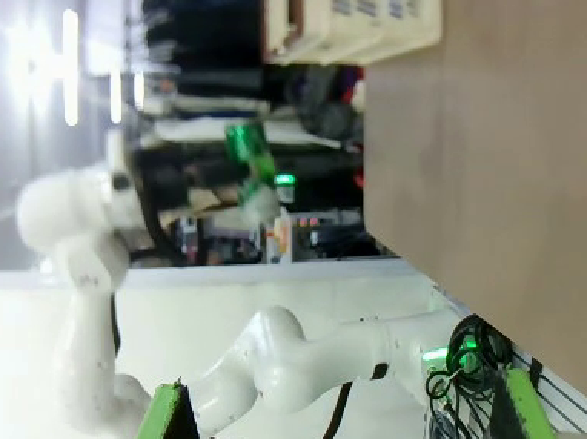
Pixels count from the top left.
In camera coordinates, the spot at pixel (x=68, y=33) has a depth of three hundred eight centimetres.
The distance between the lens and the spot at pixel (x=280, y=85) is one hundred ninety-five centimetres.
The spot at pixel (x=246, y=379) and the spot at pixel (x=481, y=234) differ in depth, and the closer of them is the spot at pixel (x=481, y=234).
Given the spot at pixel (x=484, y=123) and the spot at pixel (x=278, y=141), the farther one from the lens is the spot at pixel (x=278, y=141).
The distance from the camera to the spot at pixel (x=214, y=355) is one hundred sixty-six centimetres.
